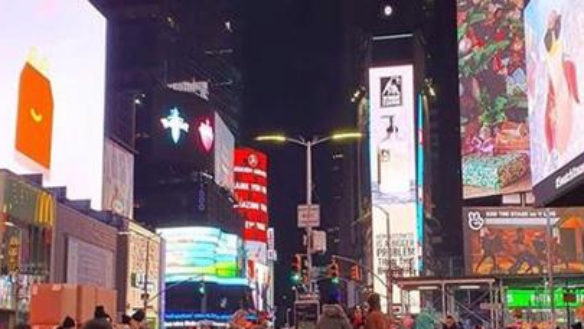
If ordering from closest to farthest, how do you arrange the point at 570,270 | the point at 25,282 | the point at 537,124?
1. the point at 537,124
2. the point at 25,282
3. the point at 570,270

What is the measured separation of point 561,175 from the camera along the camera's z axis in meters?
26.6

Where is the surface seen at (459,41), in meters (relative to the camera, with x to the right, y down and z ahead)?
(10.80, -7.96, 67.19)

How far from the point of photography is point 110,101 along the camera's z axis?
76.1 meters

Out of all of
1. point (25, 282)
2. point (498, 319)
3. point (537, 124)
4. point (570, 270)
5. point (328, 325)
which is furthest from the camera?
point (570, 270)

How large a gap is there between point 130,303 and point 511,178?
78.6 ft

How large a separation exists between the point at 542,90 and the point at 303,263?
17.1 meters

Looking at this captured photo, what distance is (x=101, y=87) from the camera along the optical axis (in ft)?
192

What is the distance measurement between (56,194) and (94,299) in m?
23.0

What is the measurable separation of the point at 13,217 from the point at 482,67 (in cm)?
3443

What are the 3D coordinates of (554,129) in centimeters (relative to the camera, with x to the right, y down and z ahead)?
(692, -93, 2747)

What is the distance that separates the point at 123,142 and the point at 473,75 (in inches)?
1002

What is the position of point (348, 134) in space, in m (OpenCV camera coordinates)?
(2.03, -1.07, 37.68)

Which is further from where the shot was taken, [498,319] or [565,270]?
[565,270]

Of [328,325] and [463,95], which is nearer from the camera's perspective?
[328,325]

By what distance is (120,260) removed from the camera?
190ft

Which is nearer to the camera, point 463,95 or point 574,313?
point 574,313

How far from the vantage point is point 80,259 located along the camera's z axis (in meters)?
48.7

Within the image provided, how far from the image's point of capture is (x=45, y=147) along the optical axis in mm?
49102

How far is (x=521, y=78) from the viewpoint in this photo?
62.7 m

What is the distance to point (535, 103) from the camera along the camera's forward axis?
97.3 ft

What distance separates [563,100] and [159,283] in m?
43.9

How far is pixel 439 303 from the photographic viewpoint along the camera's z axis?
62.8 metres
